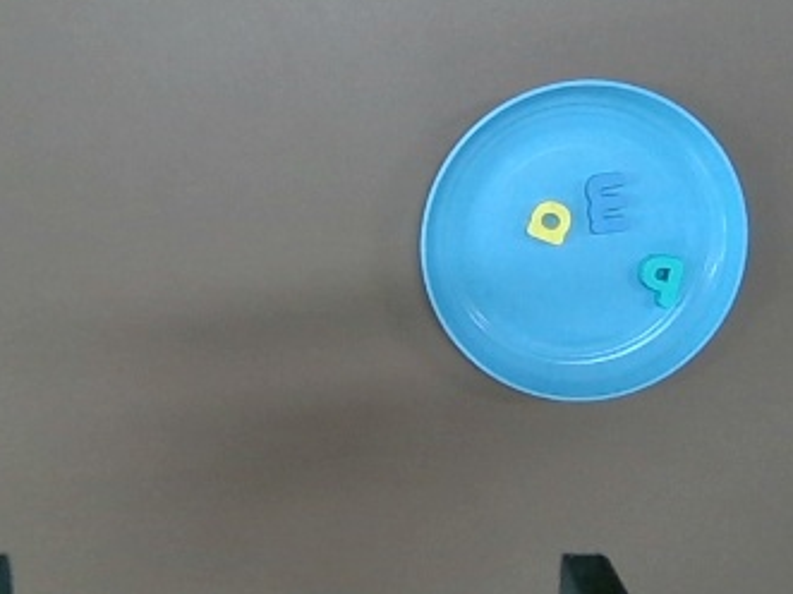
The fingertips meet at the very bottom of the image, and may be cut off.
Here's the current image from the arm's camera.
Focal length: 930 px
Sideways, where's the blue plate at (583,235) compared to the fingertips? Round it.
Right by 6 inches
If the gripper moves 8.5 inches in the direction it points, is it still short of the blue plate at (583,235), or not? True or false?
True
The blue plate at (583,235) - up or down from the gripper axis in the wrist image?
Up
